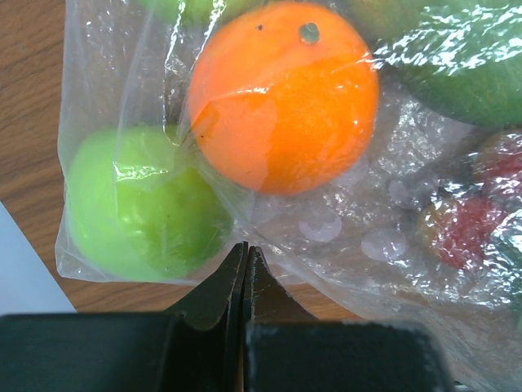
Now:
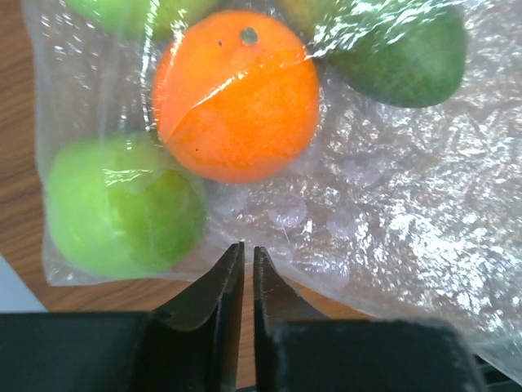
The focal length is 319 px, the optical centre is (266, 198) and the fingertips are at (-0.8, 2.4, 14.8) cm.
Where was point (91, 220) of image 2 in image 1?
[102, 215]
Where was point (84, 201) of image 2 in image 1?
[97, 194]
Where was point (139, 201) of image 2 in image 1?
[152, 200]
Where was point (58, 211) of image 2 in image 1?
[73, 201]
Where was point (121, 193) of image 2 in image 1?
[132, 190]
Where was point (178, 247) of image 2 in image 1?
[196, 254]
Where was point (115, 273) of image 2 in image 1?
[124, 273]
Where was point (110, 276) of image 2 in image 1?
[119, 276]
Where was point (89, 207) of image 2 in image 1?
[101, 200]
